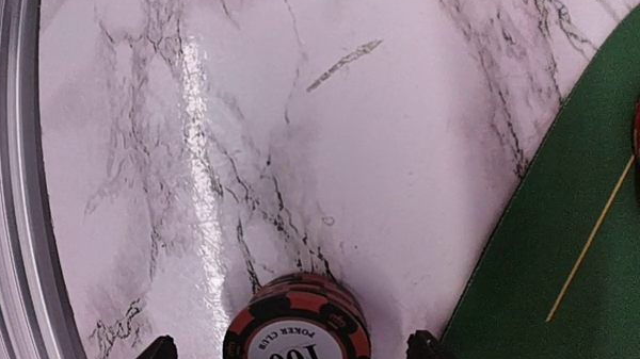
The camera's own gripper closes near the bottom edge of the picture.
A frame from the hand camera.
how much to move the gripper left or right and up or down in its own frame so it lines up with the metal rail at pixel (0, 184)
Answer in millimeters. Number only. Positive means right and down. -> (-133, -24)
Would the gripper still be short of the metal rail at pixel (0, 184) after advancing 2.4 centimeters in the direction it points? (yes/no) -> yes
